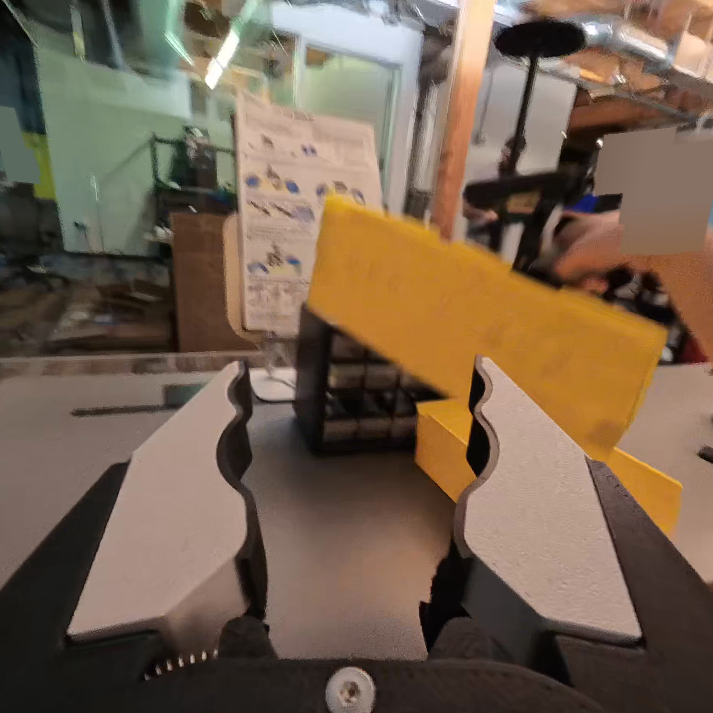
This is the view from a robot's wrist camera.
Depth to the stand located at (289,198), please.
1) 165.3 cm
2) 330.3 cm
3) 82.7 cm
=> 3
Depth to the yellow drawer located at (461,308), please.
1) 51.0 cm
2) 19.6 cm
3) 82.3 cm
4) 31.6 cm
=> 4
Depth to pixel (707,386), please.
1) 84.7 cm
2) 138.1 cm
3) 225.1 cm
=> 2
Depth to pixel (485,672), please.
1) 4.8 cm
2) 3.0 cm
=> 1
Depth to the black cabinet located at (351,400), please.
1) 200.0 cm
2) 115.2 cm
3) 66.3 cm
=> 3
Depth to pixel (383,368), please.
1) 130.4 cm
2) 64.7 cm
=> 2
